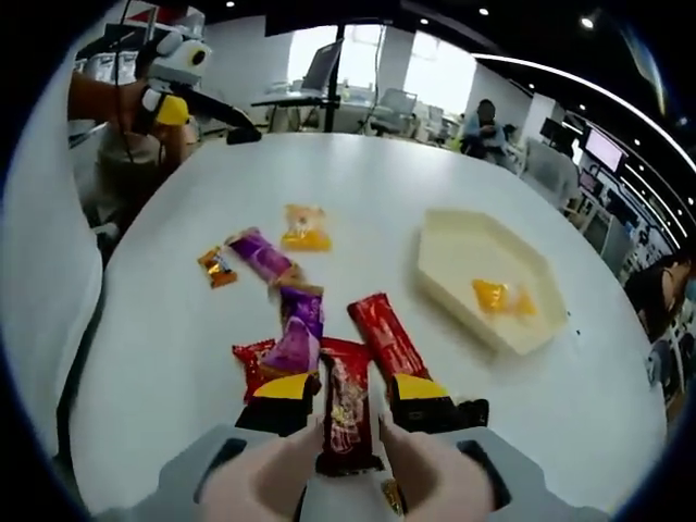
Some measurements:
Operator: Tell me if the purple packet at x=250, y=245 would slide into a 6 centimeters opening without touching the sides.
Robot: yep
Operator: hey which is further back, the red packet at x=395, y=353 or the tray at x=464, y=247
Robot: the tray
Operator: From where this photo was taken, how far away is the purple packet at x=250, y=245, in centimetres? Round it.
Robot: ~20 centimeters
